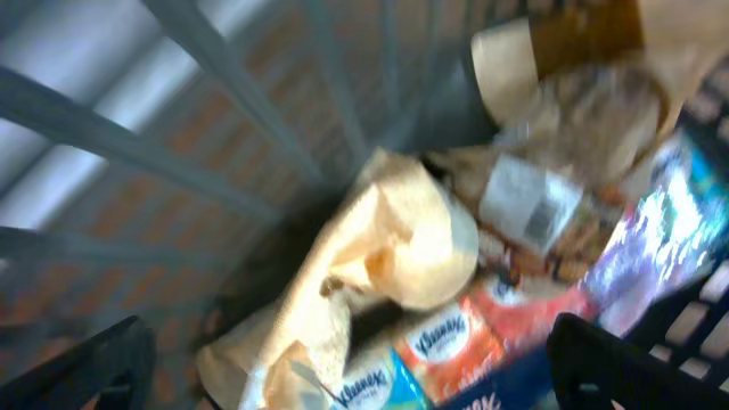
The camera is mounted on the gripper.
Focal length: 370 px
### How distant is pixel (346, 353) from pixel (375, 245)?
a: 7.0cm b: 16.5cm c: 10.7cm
a

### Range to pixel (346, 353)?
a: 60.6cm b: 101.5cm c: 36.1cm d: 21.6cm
d

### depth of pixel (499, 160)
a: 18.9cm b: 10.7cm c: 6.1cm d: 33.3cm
a

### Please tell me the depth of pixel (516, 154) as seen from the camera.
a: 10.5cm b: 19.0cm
b

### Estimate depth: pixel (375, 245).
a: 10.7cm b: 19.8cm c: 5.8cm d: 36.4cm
b

